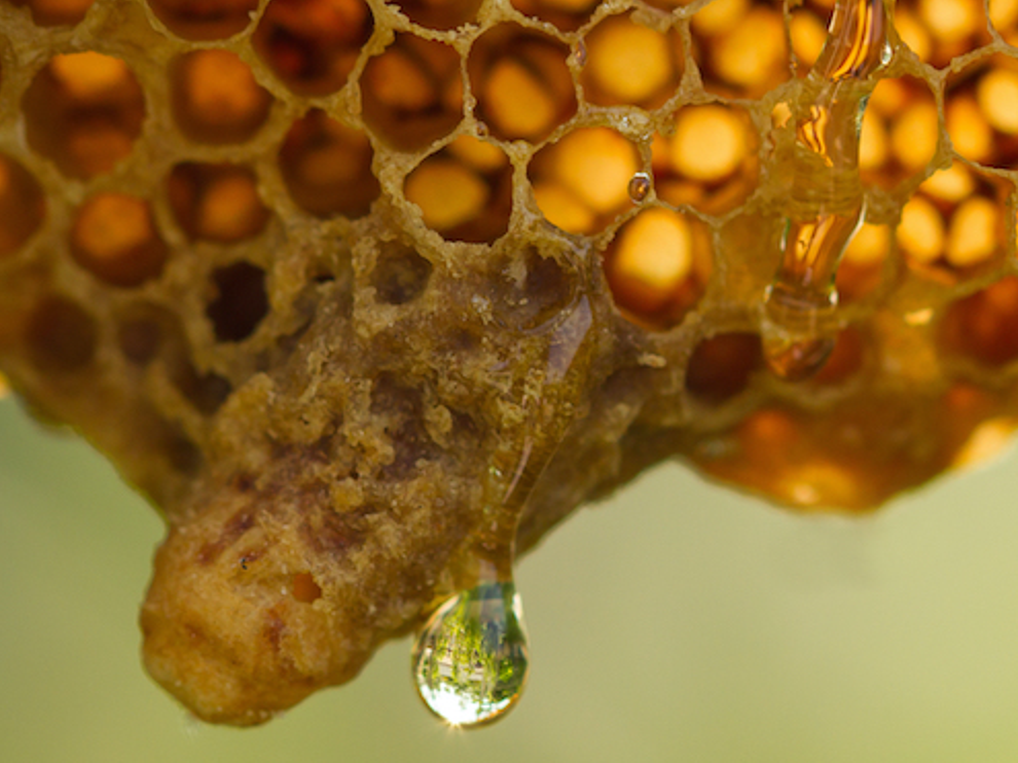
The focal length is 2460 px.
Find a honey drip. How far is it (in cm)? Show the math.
Pixel: (492, 605)
Edges: (451, 724), (578, 301)
Apparent span = sqrt((578 - 451)**2 + (724 - 301)**2) = 442 px
True span ~ 2.1 cm
Depth = focal length * true span / apparent span = 2460 * 2.1 / 442 = 11.7 cm
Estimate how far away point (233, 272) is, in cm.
12.1
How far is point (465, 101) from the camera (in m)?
0.115
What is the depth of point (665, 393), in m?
0.120
